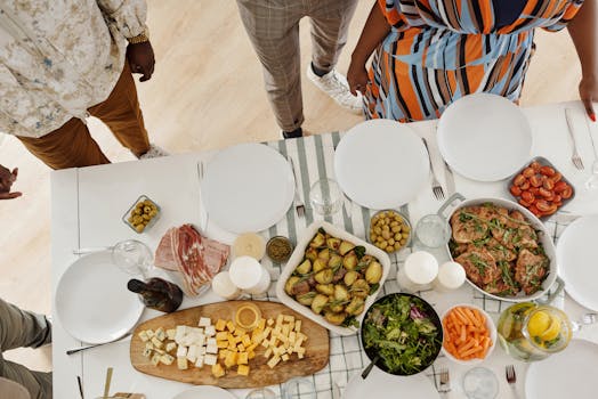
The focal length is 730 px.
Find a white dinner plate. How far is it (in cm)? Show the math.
Pixel: (484, 137)
Endpoints: (438, 122), (530, 152)
Span in pixels = sqrt((530 - 438)^2 + (152 - 122)^2) = 97 px
Actual span ≈ 27.7 cm
Depth = focal length * actual span / span in pixels = 730 * 27.7 / 97 = 208.5 cm
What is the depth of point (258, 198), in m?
2.085
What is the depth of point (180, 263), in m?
1.994
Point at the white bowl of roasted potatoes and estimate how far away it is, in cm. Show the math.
Pixel: (332, 277)
Endpoints: (282, 302), (384, 251)
Span in pixels = sqrt((384 - 282)^2 + (302 - 251)^2) = 114 px
Actual span ≈ 30.0 cm
Depth = focal length * actual span / span in pixels = 730 * 30.0 / 114 = 192.1 cm
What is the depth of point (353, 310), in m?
1.883
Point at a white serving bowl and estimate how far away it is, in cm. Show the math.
Pixel: (300, 258)
Endpoints: (291, 308), (362, 239)
Span in pixels = sqrt((362 - 291)^2 + (308 - 239)^2) = 99 px
Actual span ≈ 26.2 cm
Depth = focal length * actual span / span in pixels = 730 * 26.2 / 99 = 193.2 cm
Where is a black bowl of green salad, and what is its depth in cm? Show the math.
Pixel: (402, 334)
Endpoints: (376, 301), (427, 367)
Span in pixels = sqrt((427 - 376)^2 + (367 - 301)^2) = 83 px
Actual span ≈ 21.3 cm
Depth = focal length * actual span / span in pixels = 730 * 21.3 / 83 = 187.3 cm
